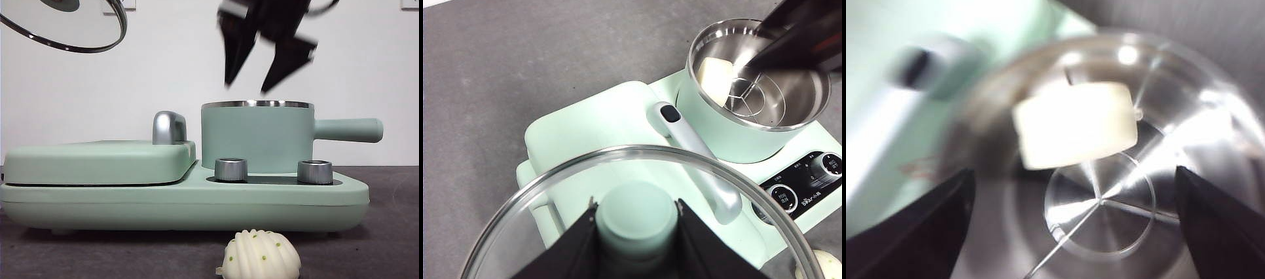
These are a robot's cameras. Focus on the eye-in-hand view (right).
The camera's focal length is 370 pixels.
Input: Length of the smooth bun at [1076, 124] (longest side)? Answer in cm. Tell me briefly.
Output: That's around 5.6 cm.
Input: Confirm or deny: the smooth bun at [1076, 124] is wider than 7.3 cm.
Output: nope
